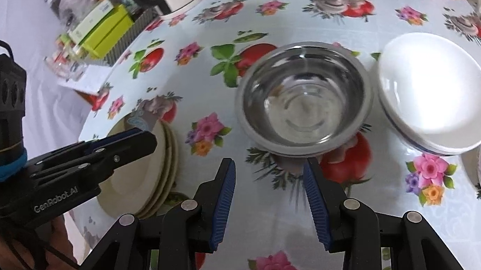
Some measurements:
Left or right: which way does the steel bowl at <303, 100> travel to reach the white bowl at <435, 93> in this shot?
right
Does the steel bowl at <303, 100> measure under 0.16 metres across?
yes
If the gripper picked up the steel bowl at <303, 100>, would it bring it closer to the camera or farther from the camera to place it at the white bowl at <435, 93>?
closer
